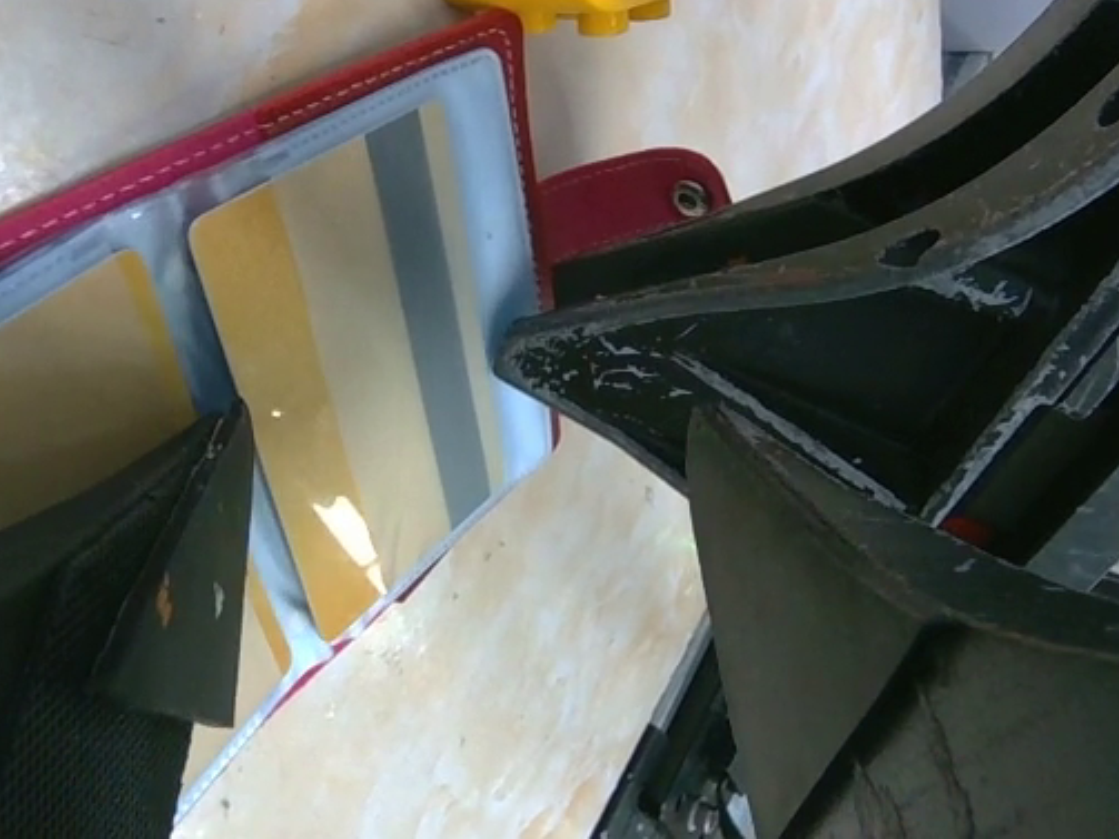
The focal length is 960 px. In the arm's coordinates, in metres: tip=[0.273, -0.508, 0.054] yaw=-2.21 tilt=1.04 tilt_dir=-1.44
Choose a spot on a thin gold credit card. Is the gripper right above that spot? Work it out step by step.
Thin gold credit card: at (334, 265)
Where the gripper would land: (347, 395)
Offset right in the picture ≈ -0.004 m
Offset up in the picture ≈ 0.023 m
Picture right, in the arm's axes = (cos(yaw), sin(yaw)) = (cos(-2.21), sin(-2.21)) = (-0.597, -0.803)
Picture up, in the arm's axes = (-sin(yaw), cos(yaw)) = (0.803, -0.597)
Move = offset right × picture right + offset up × picture up = -0.004 × (-0.597, -0.803) + 0.023 × (0.803, -0.597) = (0.021, -0.011) m
New position = tip + move = (0.273, -0.508) + (0.021, -0.011) = (0.294, -0.519) m
Length of the move = √(0.021² + (-0.011)²) = 0.024 m
Lined up (within 0.02 m)? 0.024 ≥ 0.02, so no
